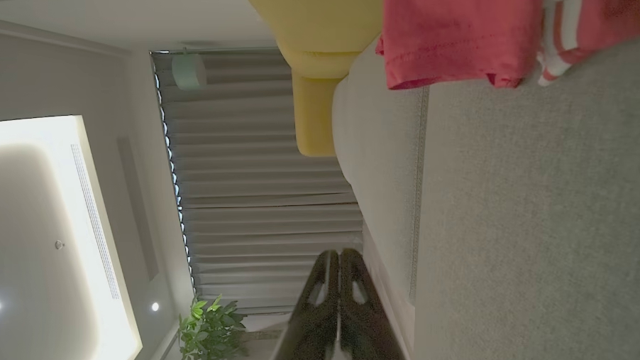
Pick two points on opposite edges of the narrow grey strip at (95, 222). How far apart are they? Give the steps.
True size ≈ 139.7 cm
Edges: (73, 143), (116, 298)
Size in pixels = √((116 - 73)² + (298 - 143)²) = 161 px
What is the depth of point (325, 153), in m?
2.82
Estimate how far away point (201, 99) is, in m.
3.37
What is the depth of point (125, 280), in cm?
327.2
